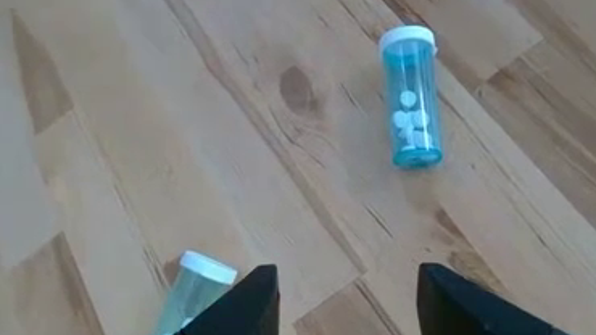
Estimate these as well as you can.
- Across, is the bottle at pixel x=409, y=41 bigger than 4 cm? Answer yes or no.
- no
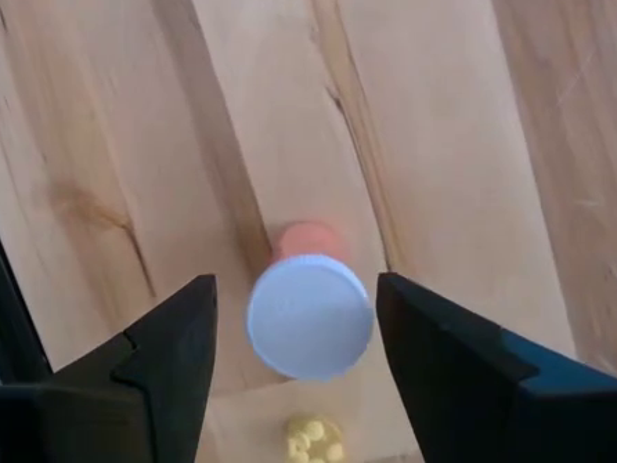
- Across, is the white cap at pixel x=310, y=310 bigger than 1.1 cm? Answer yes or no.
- yes
